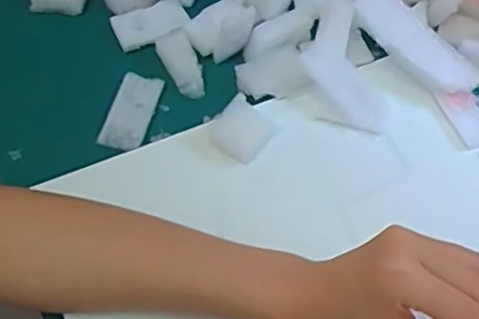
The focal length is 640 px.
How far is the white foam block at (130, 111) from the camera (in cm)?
43.8
